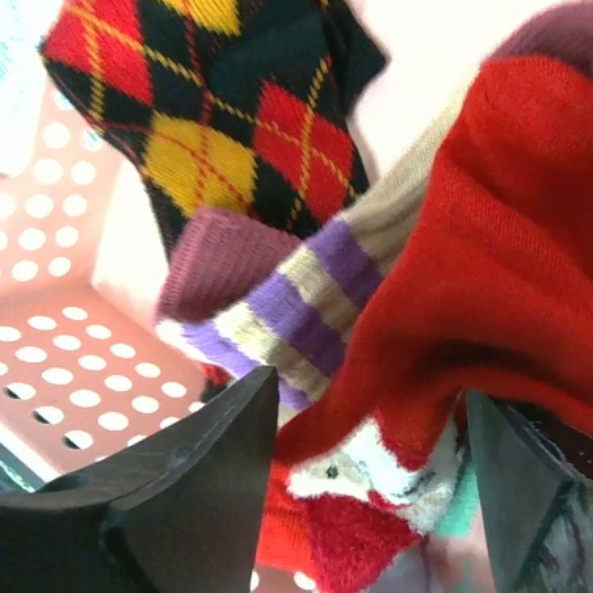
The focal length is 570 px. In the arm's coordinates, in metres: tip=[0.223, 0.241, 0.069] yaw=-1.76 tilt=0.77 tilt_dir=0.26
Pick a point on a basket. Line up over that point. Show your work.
Basket: pixel (16, 294)
Where the gripper would land: (372, 380)
Gap right in the picture ~ -0.169 m
Gap up in the picture ~ 0.010 m
Picture right, in the arm's axes = (cos(yaw), sin(yaw)) = (cos(-1.76), sin(-1.76)) = (-0.188, -0.982)
Picture up, in the arm's axes = (-sin(yaw), cos(yaw)) = (0.982, -0.188)
Move = gap right * picture right + gap up * picture up = -0.169 * (-0.188, -0.982) + 0.010 * (0.982, -0.188) = (0.042, 0.164) m
Target = tip + move = (0.223, 0.241) + (0.042, 0.164) = (0.265, 0.405) m
Distance to move = sqrt(0.042**2 + 0.164**2) = 0.169 m
Lined up to begin with (within 0.02 m)? 0.169 >= 0.02, so no
